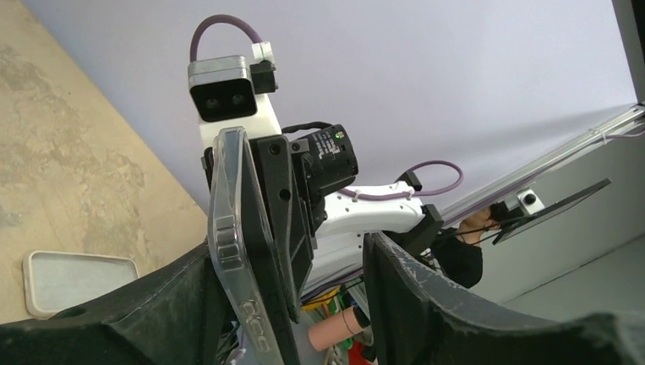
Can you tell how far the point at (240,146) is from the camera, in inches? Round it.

6 inches

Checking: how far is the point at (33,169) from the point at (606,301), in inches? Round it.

143 inches

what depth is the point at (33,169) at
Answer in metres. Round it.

0.47 metres

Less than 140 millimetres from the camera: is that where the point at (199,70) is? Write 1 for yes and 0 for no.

0

